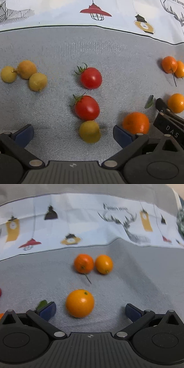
Please report the distance between the lens and the small green leaf at (149, 101).
[a] 8.2 inches [b] 14.9 inches
Answer: a
Estimate the true distance between the orange at (135, 122) and the grey cloth at (52, 49).
[a] 7.0 inches [b] 1.5 inches [c] 3.2 inches
Answer: a
distance from camera to the yellow-green fruit at (90, 131)?
[a] 1.3 inches [b] 3.5 inches [c] 2.1 inches [d] 5.8 inches
Answer: d
How far is the white printed tablecloth at (60, 11) from me, looking through this camera?
[a] 16.1 inches [b] 9.9 inches
Answer: b
Looking at this photo, is the orange at (135, 122) or the grey cloth at (52, 49) farther from where the picture was taken?
[a] the grey cloth [b] the orange
Answer: a
